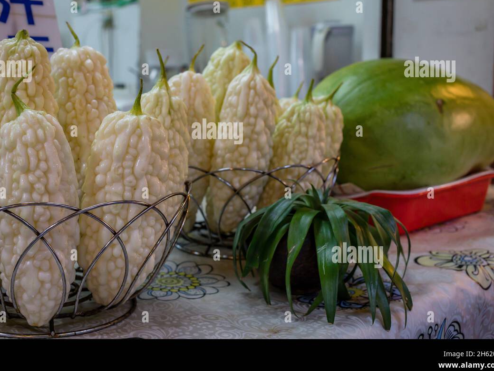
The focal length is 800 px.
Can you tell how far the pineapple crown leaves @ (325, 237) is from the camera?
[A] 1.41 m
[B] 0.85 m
[B] 0.85 m
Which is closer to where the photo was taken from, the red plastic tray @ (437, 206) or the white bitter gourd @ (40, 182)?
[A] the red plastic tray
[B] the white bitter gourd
[B] the white bitter gourd
